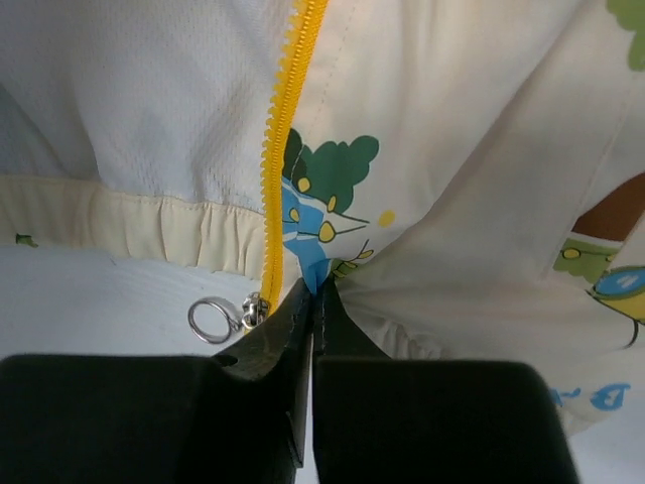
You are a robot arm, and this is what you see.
**Question:** How much farther forward along the tool axis is the yellow zipper tape at (284, 131) than the fingertips?
1: 2.0 centimetres
2: 4.4 centimetres
3: 0.9 centimetres
4: 0.4 centimetres
**Answer:** 1

**Question:** Relative to the gripper, how far over to the left or right is the yellow zipper tape at (284, 131)?
**Answer:** 0.9 centimetres left

